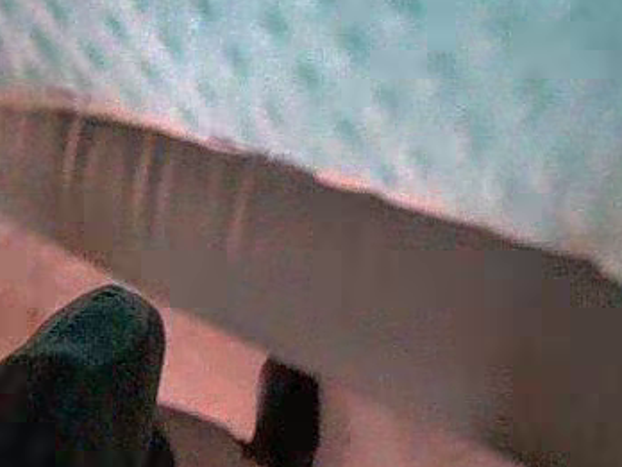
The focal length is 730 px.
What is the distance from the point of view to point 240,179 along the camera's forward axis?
0.257 metres

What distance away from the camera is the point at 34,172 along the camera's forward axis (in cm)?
32.8

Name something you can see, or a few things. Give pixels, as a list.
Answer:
- pillow (358,31)

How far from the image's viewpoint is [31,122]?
0.316 meters

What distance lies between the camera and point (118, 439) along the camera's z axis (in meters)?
0.081

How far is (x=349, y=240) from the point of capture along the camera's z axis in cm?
23.8

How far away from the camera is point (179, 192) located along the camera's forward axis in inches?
10.86

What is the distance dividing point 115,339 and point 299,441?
646 mm

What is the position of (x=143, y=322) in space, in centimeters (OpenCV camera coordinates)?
(-2.2, 1.2, 9.5)

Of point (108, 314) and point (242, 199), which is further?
point (242, 199)

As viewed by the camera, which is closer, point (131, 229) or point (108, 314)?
point (108, 314)

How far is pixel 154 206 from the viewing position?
0.286 meters

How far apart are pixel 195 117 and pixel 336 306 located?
8.1 centimetres

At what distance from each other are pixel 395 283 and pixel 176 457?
29.3 cm

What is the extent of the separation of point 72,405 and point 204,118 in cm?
15.2

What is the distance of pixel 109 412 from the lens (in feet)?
0.257

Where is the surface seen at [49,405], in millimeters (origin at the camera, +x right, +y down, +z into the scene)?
(-25, 17, 70)
